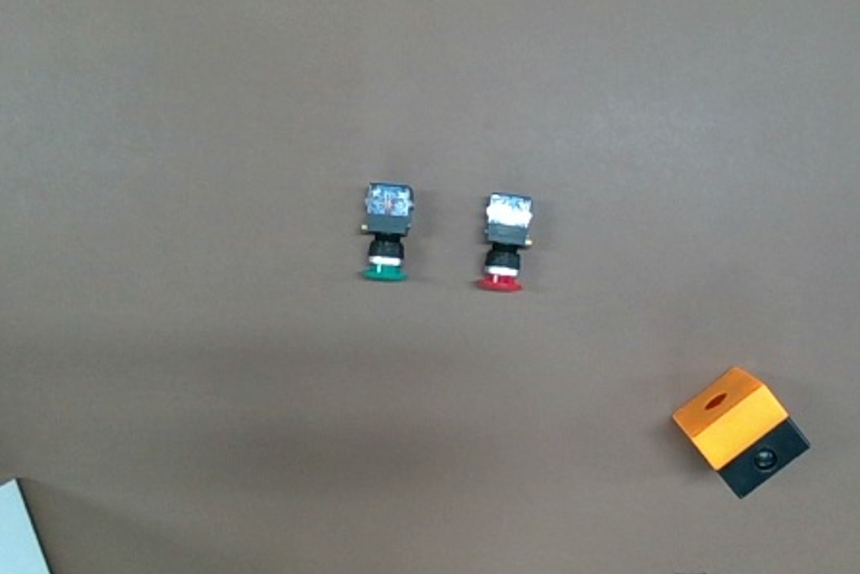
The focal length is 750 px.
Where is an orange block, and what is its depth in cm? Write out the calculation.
Pixel: (733, 413)
Opposite edges: (694, 443), (765, 387)
Apparent size = sqrt((765 - 694)^2 + (443 - 387)^2) = 90 px
Real size ≈ 7.0 cm
Distance from the camera = focal length * real size / apparent size = 750 * 7.0 / 90 = 58.3 cm
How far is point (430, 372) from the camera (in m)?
0.652
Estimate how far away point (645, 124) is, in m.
0.622
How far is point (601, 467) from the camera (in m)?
0.664
